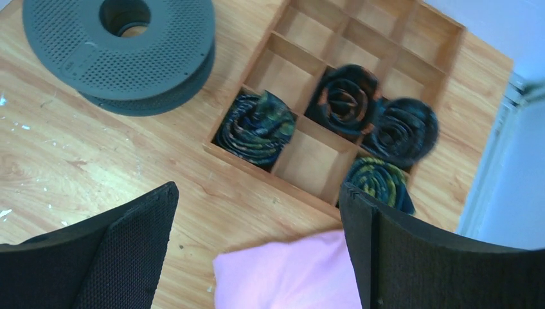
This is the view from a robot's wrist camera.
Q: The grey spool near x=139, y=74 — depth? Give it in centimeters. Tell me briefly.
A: Its depth is about 30.1 centimeters.
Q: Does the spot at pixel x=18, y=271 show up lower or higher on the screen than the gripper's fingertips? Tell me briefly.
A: The spot at pixel x=18, y=271 is lower in the picture.
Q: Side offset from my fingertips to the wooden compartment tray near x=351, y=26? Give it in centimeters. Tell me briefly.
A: For the wooden compartment tray: 12.3 centimeters right.
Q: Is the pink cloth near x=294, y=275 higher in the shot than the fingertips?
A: Nope.
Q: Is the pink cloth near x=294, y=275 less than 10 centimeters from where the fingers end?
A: nope
